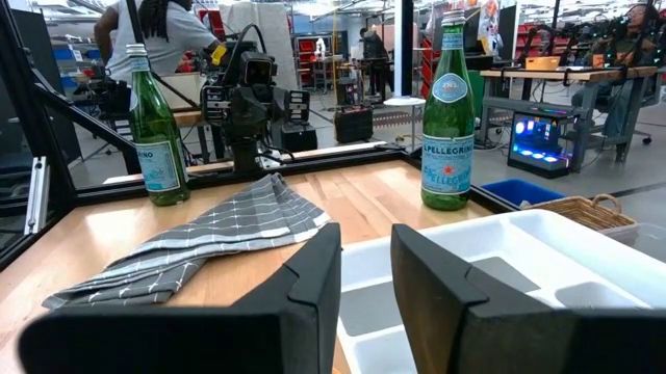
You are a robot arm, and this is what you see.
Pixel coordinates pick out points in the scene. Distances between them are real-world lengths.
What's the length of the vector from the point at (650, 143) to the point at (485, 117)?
About 172.8 centimetres, straight-line.
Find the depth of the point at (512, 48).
Roughly 376.0 centimetres.
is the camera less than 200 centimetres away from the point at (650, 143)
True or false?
false
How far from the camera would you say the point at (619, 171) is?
About 300.1 centimetres.
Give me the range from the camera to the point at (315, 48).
I'd estimate 530.0 centimetres.
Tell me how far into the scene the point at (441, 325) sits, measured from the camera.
That's 7.0 centimetres.
